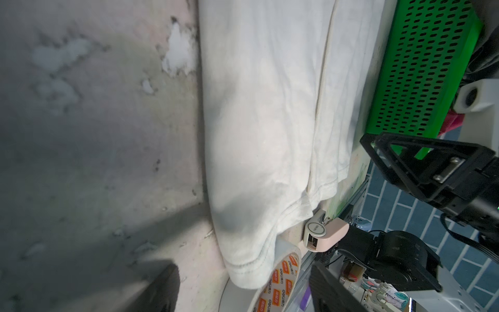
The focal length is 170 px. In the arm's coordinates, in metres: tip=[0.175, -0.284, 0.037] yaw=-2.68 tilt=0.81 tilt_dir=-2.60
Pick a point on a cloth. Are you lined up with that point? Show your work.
Cloth: pixel (286, 53)
Where the gripper would land if lowered straight down: (208, 242)
Offset right in the image ≈ 0.060 m
Offset up in the image ≈ 0.103 m
Image right, in the arm's axes = (cos(yaw), sin(yaw)) = (cos(-2.68), sin(-2.68)) = (-0.895, -0.445)
Image up, in the arm's axes = (-sin(yaw), cos(yaw)) = (0.445, -0.895)
Move = offset right × image right + offset up × image up = 0.060 × (-0.895, -0.445) + 0.103 × (0.445, -0.895) = (-0.008, -0.119) m
Target = tip + move = (0.175, -0.284) + (-0.008, -0.119) = (0.167, -0.403) m
Distance to move = √((-0.008)² + (-0.119)²) = 0.119 m
Lined up (within 0.02 m)? 0.119 ≥ 0.02, so no
